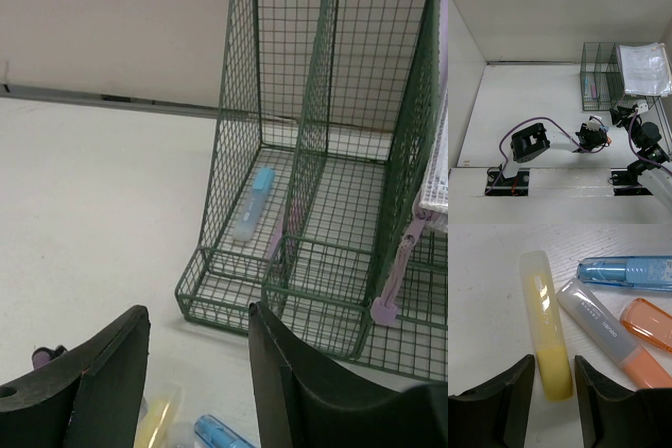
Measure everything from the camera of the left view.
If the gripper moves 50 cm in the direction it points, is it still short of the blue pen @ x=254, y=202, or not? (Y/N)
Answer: N
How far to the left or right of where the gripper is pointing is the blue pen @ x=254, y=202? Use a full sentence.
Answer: The left/right gap between the gripper fingers and the blue pen @ x=254, y=202 measures 5.6 cm to the right.
